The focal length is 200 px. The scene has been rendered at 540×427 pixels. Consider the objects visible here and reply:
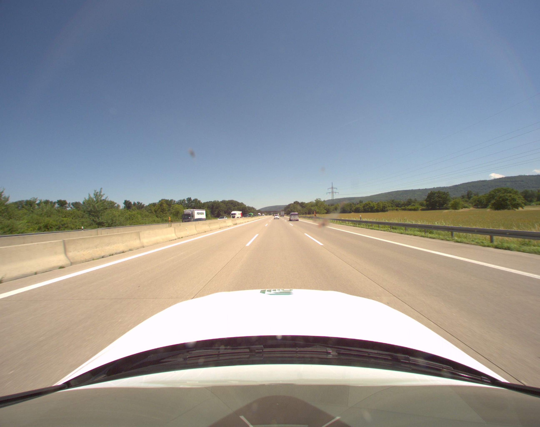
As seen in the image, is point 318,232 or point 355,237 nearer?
point 355,237

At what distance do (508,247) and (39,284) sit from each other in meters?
15.0

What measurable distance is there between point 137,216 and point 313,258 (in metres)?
53.3

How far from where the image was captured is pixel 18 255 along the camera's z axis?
5.34m

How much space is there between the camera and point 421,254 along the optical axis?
7.16 m

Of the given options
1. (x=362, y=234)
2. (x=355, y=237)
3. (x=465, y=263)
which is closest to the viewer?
(x=465, y=263)

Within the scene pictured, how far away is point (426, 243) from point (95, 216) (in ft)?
155

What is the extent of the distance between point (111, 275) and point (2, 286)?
6.44ft

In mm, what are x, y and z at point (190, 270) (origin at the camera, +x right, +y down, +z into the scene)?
(-2312, 1585, 5594)

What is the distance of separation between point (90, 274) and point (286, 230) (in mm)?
14371

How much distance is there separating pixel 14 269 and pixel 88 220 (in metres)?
37.9

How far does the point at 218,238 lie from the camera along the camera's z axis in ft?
43.0

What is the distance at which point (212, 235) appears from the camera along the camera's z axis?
1512 centimetres

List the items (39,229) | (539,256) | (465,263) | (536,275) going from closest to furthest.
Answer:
1. (536,275)
2. (465,263)
3. (539,256)
4. (39,229)

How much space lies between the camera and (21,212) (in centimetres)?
2741

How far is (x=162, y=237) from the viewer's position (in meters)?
12.0

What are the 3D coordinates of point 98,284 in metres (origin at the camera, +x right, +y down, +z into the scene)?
(-3.99, 1.61, 4.60)

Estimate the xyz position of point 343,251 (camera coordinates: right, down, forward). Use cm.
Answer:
(278, 153, 803)

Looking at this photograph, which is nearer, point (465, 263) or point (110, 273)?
point (110, 273)

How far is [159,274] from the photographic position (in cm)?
532

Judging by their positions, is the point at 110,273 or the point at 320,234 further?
the point at 320,234

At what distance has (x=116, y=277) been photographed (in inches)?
202

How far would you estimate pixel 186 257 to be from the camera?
7.52 metres
